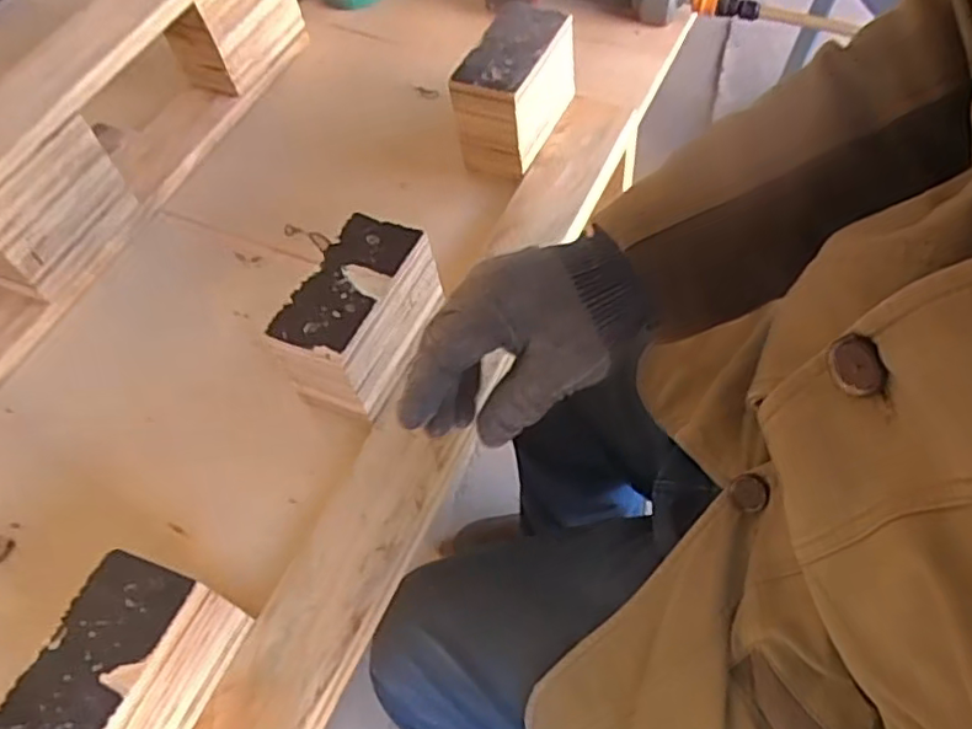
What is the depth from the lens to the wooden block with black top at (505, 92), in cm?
62.7
